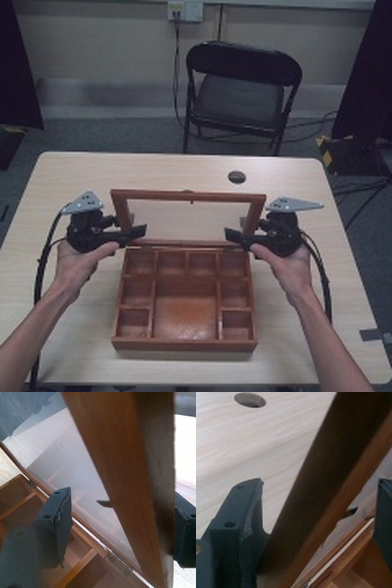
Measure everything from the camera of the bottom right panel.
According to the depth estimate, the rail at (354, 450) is 0.051 m from the camera.
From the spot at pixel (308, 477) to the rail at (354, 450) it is 0.015 m.
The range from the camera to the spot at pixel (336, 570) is 0.183 m.
